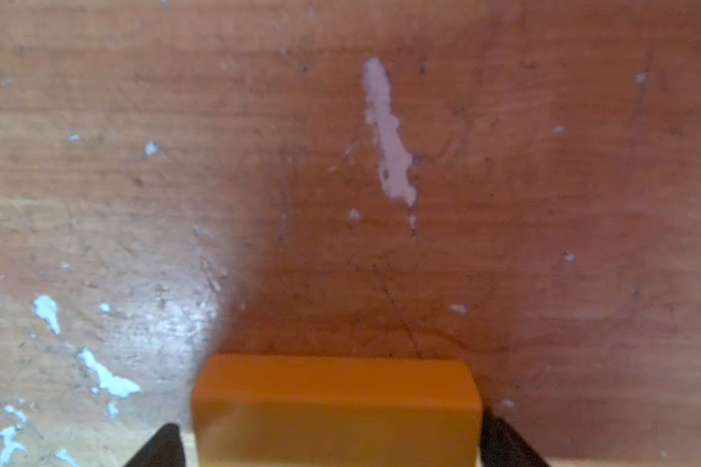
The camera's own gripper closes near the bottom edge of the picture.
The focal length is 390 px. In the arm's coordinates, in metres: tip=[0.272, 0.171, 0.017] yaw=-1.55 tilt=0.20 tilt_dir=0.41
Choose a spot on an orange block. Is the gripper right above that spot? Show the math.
Orange block: at (334, 436)
Going straight down, the gripper lands at: (336, 446)
Error right in the image ≈ 0.000 m
Error up in the image ≈ 0.011 m
Image right, in the arm's axes = (cos(yaw), sin(yaw)) = (cos(-1.55), sin(-1.55)) = (0.021, -1.000)
Image up, in the arm's axes = (-sin(yaw), cos(yaw)) = (1.000, 0.021)
Move = error right · image right + error up · image up = 0.000 · (0.021, -1.000) + 0.011 · (1.000, 0.021) = (0.011, 0.000) m
Goal = tip + move = (0.272, 0.171) + (0.011, 0.000) = (0.283, 0.171) m
Distance to move = √(0.011² + 0.000²) = 0.011 m
Lined up (within 0.02 m)? 0.011 < 0.02, so yes
